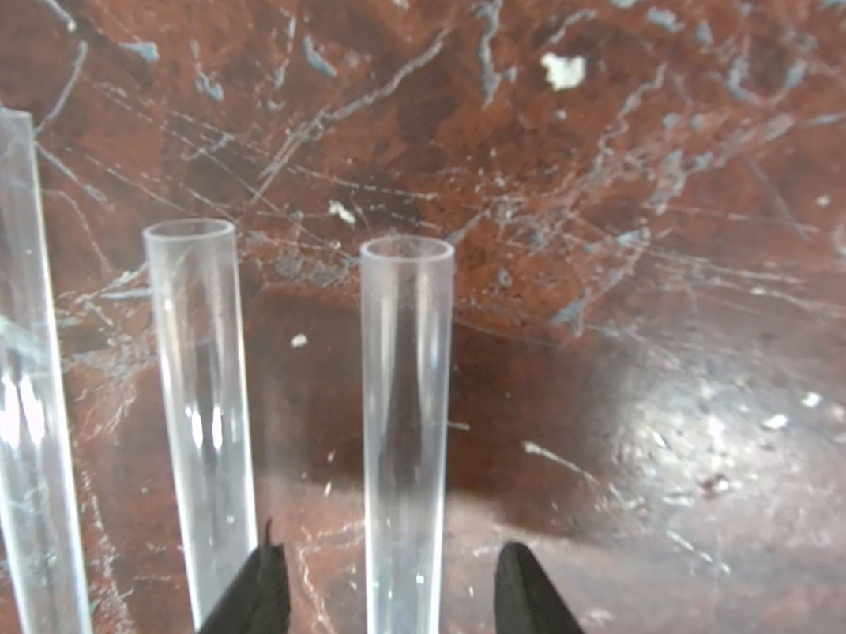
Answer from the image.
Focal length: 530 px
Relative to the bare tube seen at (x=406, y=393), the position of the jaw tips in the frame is lower.
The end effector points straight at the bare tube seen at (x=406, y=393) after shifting 3mm to the right and 23mm up.
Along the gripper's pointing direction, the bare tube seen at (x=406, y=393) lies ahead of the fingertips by 19mm.
